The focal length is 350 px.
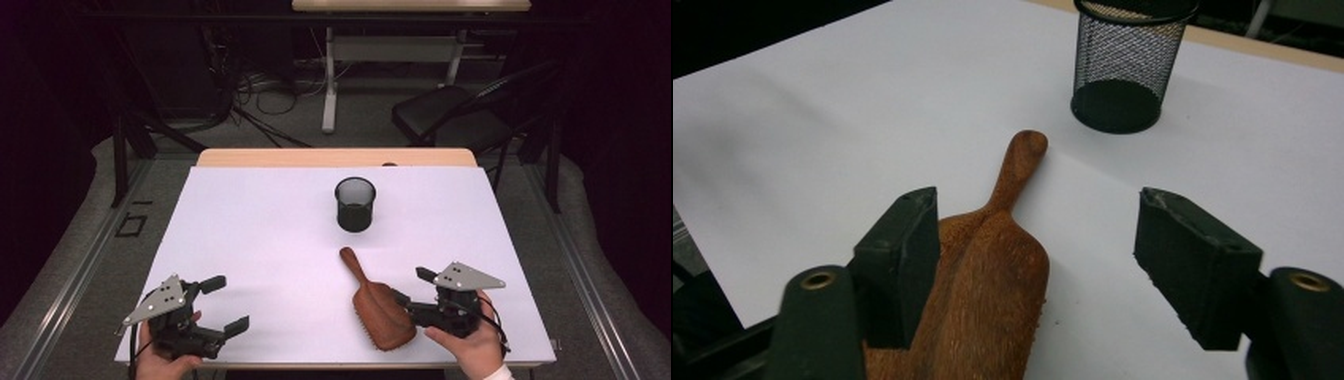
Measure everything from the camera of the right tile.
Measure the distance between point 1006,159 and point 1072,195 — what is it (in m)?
0.056

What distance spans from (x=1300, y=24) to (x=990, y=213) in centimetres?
185.7

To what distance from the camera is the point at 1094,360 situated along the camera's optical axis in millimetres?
178

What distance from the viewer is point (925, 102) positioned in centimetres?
35.3

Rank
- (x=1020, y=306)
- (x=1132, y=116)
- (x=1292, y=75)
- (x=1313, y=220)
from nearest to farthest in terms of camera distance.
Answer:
(x=1020, y=306), (x=1313, y=220), (x=1132, y=116), (x=1292, y=75)

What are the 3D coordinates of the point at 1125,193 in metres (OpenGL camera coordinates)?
(0.086, -0.003, -0.254)

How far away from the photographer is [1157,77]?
10.60 inches

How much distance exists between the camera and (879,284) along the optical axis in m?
0.067

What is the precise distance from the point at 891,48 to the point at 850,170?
225 mm

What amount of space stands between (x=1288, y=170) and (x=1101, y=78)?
0.517ft

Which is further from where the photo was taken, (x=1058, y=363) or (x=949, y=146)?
(x=949, y=146)

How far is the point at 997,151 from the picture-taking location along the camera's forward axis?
0.294 m

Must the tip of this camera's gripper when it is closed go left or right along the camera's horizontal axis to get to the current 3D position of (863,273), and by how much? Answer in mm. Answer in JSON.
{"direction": "left", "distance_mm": 37}

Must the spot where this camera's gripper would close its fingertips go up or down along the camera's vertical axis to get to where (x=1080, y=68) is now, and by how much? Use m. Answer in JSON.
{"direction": "up", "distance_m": 0.107}

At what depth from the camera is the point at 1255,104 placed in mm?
317

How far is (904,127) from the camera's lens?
1.069 ft

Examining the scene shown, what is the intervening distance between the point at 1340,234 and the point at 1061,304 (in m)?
0.186

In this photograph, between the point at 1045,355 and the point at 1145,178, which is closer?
the point at 1045,355

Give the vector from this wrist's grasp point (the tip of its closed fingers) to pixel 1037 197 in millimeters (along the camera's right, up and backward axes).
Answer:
(13, 1, -144)

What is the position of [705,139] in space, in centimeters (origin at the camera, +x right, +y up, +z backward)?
(-29.4, 4.8, -33.2)

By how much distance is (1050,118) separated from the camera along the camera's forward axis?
1.058 feet

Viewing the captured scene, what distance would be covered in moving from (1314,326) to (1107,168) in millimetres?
225

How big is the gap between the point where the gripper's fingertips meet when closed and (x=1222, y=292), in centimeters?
5.8

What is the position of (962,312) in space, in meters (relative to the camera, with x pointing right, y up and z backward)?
(-0.021, -0.056, -0.156)

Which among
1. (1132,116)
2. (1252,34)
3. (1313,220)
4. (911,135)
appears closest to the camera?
(1313,220)

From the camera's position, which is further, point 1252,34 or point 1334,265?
point 1252,34

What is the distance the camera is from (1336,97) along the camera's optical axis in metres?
0.315
